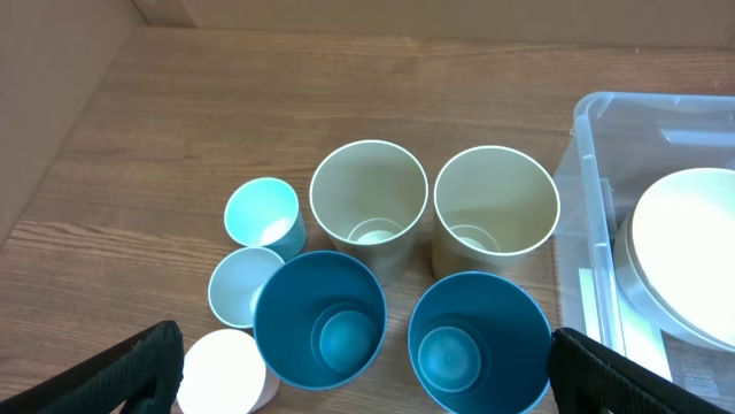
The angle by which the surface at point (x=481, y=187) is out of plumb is 0°.
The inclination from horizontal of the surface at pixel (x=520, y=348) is 85°.
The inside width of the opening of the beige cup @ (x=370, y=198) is 8.5 centimetres.
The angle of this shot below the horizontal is 64°.
